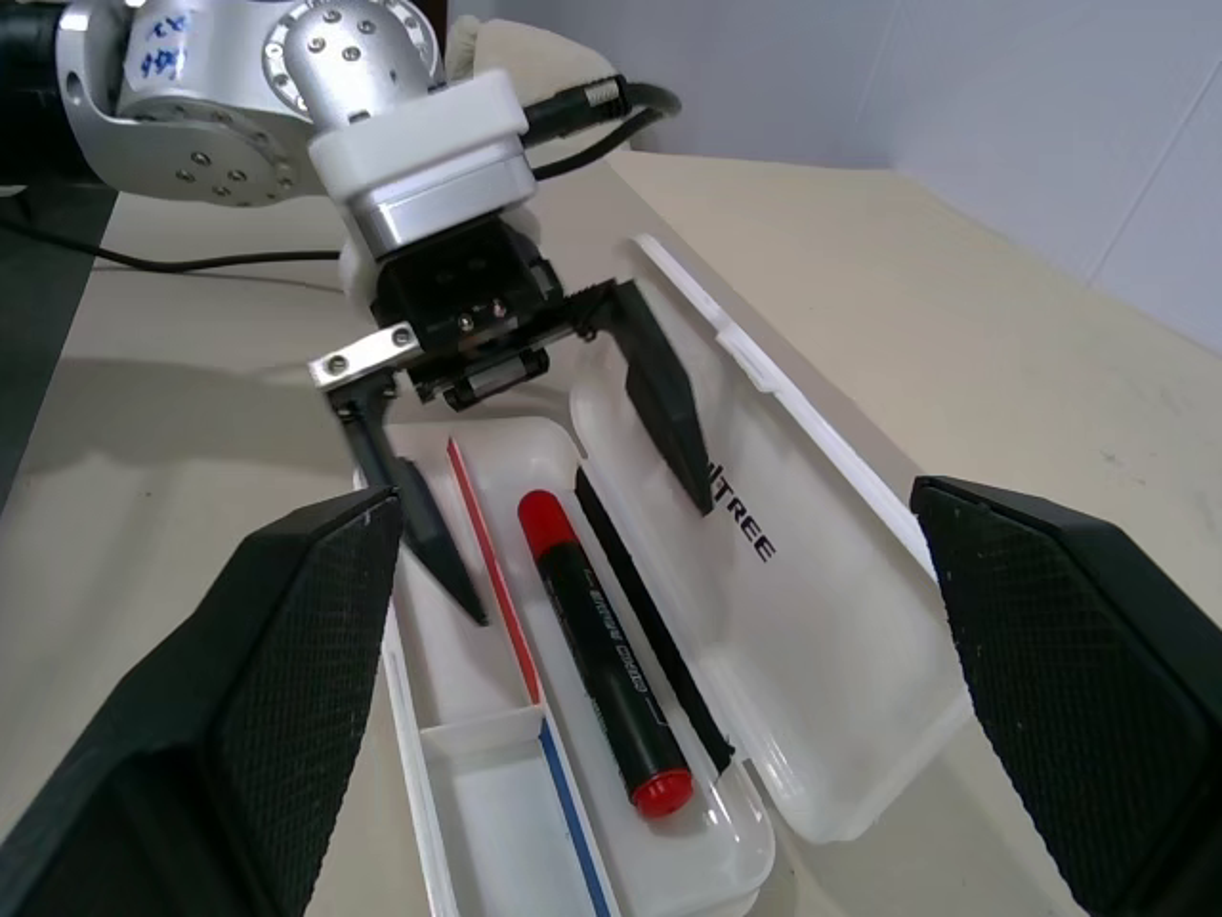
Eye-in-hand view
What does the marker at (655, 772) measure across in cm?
Roughly 1.7 centimetres.
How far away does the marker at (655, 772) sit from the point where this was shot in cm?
Roughly 21.0 centimetres.
